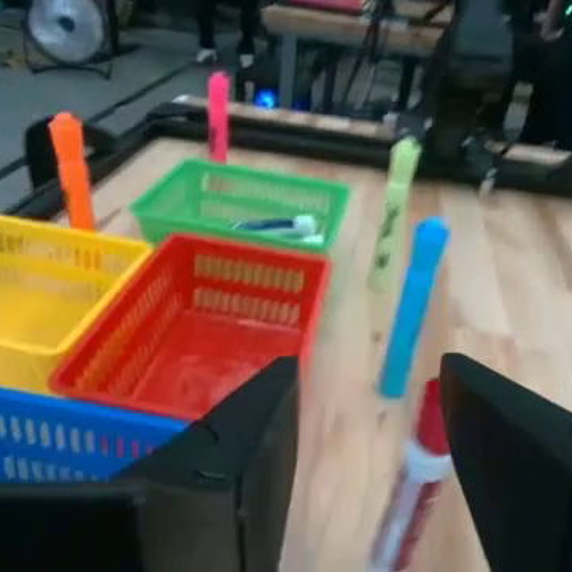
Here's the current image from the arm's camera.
For the next grasp on the green marker near (407, 150), shift left or shift right?
=> right
From the fingertips, how far forward (along the gripper axis) is the green marker near (407, 150), in meters? No need to be exact. Just the number.
=> 0.28
left or right to line up w/ the light-blue marker near (431, 231)?
=> right
Along the approach axis only, how far from the fingertips to the red marker near (428, 459), in meters? No need to be exact. Just the number.
=> 0.05
